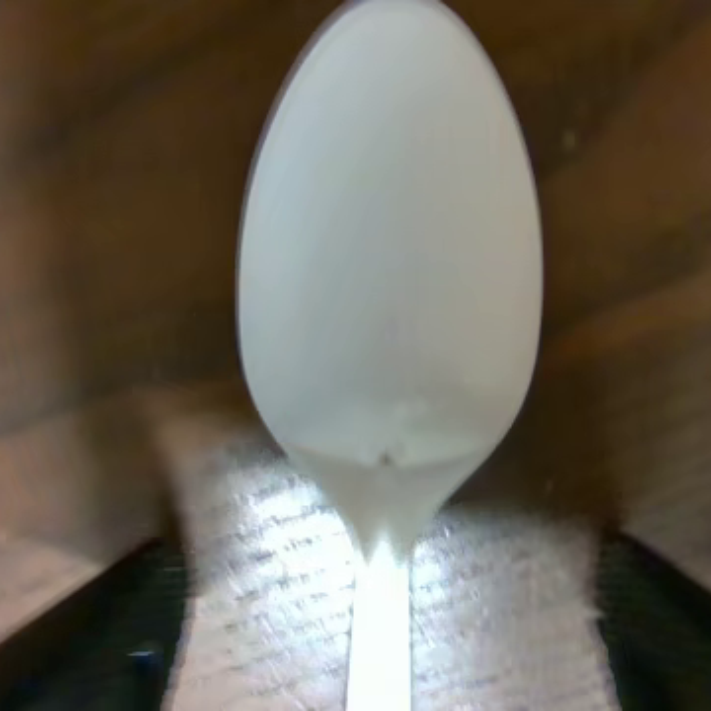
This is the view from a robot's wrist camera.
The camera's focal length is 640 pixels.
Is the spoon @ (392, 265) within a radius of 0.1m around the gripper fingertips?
Yes.
